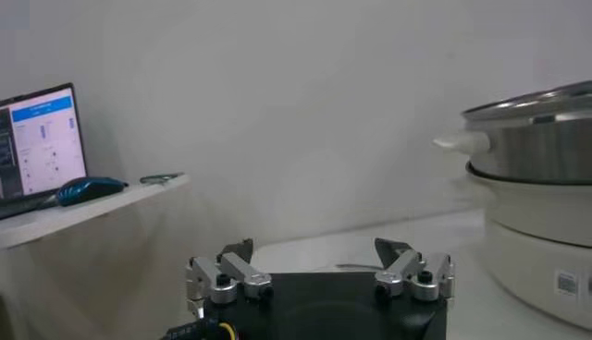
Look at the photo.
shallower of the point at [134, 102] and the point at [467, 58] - the point at [467, 58]
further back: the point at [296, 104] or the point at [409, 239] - the point at [296, 104]
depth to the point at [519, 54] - 59.4 centimeters
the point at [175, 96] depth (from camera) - 72.3 centimeters
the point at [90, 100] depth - 76.3 centimeters
